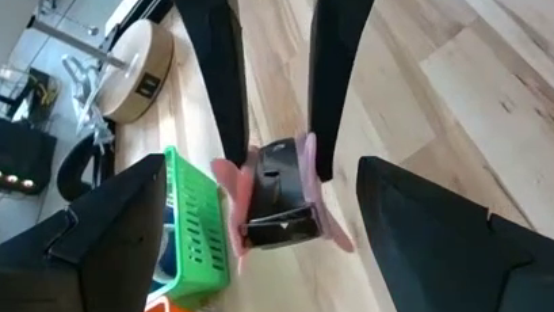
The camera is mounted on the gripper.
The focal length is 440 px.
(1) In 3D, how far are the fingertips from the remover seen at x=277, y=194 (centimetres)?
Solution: approx. 0.4 centimetres
